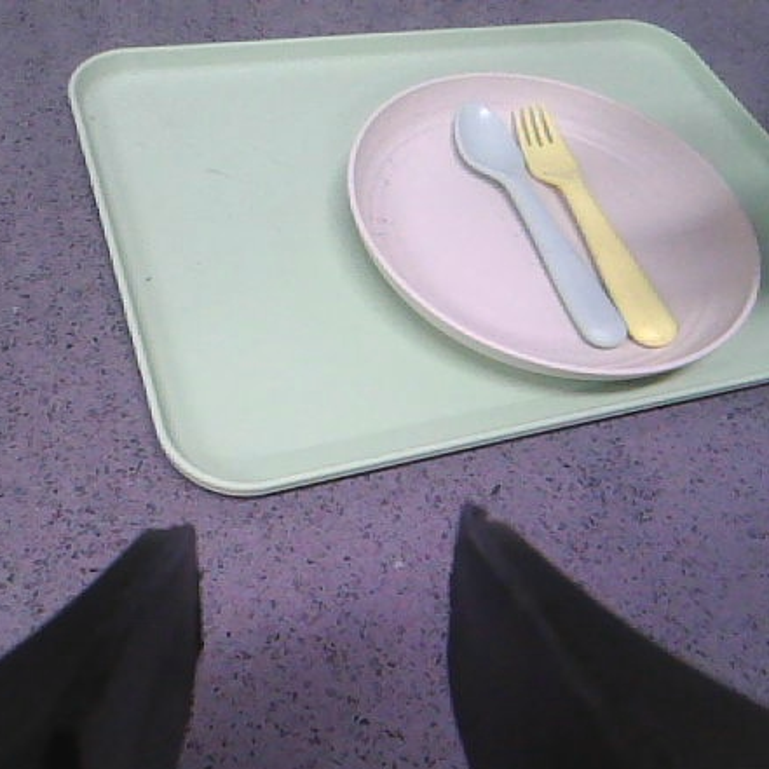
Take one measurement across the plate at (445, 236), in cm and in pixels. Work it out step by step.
Real size ≈ 19.7 cm
Opposite edges: (352, 148), (750, 308)
Size in pixels = √((750 - 352)² + (308 - 148)²) = 429 px
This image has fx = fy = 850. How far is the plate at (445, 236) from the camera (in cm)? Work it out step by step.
Depth = focal length · real size / size in pixels = 850 · 19.7 / 429 = 39.0 cm
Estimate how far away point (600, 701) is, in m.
0.074
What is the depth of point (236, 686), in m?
0.286
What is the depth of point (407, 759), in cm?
28.1
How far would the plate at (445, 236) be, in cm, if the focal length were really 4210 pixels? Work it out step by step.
Depth = focal length · real size / size in pixels = 4210 · 19.7 / 429 = 193.3 cm
